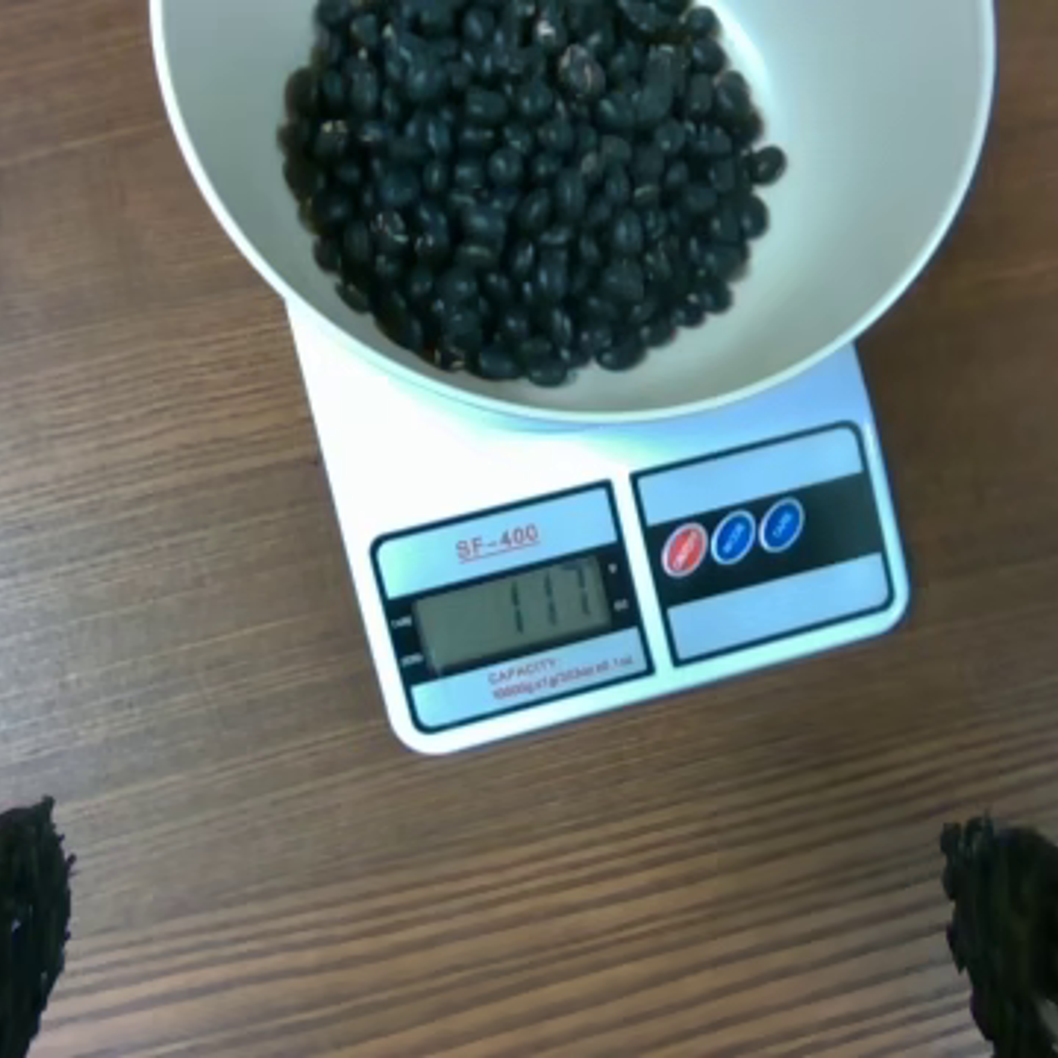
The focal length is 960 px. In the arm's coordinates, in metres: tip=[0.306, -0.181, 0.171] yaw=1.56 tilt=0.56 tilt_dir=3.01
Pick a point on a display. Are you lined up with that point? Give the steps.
Display: pixel (492, 618)
Spot straight below the gripper: (481, 716)
Error right in the picture ≈ 0.002 m
Error up in the picture ≈ 0.026 m
Picture right, in the arm's axes = (cos(yaw), sin(yaw)) = (cos(1.56), sin(1.56)) = (0.011, 1.000)
Picture up, in the arm's axes = (-sin(yaw), cos(yaw)) = (-1.000, 0.011)
Move = error right * picture right + error up * picture up = 0.002 * (0.011, 1.000) + 0.026 * (-1.000, 0.011) = (-0.026, 0.002) m
Target = tip + move = (0.306, -0.181) + (-0.026, 0.002) = (0.280, -0.179) m
Length of the move = sqrt((-0.026)^2 + 0.002^2) = 0.026 m
Lined up (within 0.02 m)? 0.026 >= 0.02, so no
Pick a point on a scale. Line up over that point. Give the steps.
Scale: pixel (603, 568)
Spot straight below the gripper: (481, 716)
Error right in the picture ≈ 0.033 m
Error up in the picture ≈ 0.040 m
Picture right, in the arm's axes = (cos(yaw), sin(yaw)) = (cos(1.56), sin(1.56)) = (0.011, 1.000)
Picture up, in the arm's axes = (-sin(yaw), cos(yaw)) = (-1.000, 0.011)
Move = error right * picture right + error up * picture up = 0.033 * (0.011, 1.000) + 0.040 * (-1.000, 0.011) = (-0.040, 0.033) m
Target = tip + move = (0.306, -0.181) + (-0.040, 0.033) = (0.266, -0.148) m
Length of the move = sqrt((-0.040)^2 + 0.033^2) = 0.052 m
Already lined up (within 0.02 m)? 0.052 >= 0.02, so no
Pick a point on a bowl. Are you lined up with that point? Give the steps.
Bowl: pixel (865, 69)
Spot straight below the gripper: (481, 716)
Error right in the picture ≈ 0.087 m
Error up in the picture ≈ 0.158 m
Picture right, in the arm's axes = (cos(yaw), sin(yaw)) = (cos(1.56), sin(1.56)) = (0.011, 1.000)
Picture up, in the arm's axes = (-sin(yaw), cos(yaw)) = (-1.000, 0.011)
Move = error right * picture right + error up * picture up = 0.087 * (0.011, 1.000) + 0.158 * (-1.000, 0.011) = (-0.157, 0.089) m
Target = tip + move = (0.306, -0.181) + (-0.157, 0.089) = (0.149, -0.092) m
Length of the move = sqrt((-0.157)^2 + 0.089^2) = 0.180 m
Lined up (within 0.02 m)? 0.180 >= 0.02, so no
